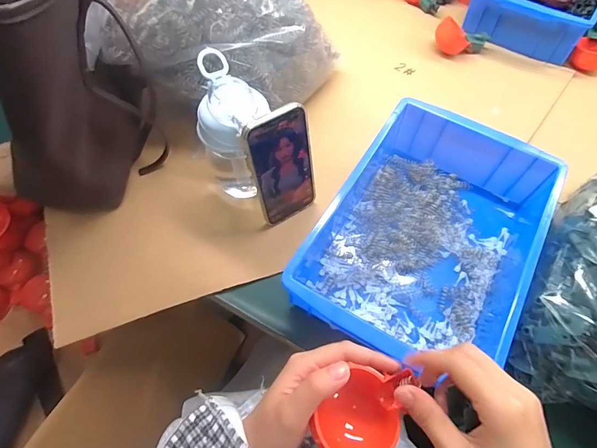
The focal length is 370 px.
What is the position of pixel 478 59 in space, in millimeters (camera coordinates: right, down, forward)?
(320, -292, 658)

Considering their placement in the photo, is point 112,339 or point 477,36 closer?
point 112,339

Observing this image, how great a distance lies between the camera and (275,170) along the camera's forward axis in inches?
16.33

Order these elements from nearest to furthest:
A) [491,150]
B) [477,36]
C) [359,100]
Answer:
1. [491,150]
2. [359,100]
3. [477,36]

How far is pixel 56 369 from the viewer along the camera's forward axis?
518 millimetres

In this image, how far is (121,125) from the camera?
0.463m

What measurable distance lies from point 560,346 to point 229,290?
336 millimetres

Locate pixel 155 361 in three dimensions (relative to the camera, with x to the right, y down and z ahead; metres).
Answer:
(-0.208, 0.201, 0.548)

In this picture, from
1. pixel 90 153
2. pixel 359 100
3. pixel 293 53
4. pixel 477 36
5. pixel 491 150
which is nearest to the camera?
pixel 90 153

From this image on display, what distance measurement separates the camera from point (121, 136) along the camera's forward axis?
18.32 inches

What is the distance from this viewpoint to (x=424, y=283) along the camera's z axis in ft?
1.409

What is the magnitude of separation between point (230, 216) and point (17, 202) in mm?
347

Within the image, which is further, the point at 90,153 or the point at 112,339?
the point at 112,339

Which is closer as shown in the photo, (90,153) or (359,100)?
(90,153)

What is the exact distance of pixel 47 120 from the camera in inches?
13.28

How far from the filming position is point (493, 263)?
43.6 cm

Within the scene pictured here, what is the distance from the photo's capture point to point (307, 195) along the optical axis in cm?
47.2

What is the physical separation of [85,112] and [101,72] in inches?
4.97

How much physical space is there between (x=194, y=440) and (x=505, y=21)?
0.791 meters

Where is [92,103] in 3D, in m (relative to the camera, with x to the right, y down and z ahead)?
(-0.221, -0.130, 0.403)

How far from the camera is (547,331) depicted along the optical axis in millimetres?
346

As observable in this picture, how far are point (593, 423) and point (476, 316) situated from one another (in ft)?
0.467

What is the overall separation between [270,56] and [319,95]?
5.06 inches
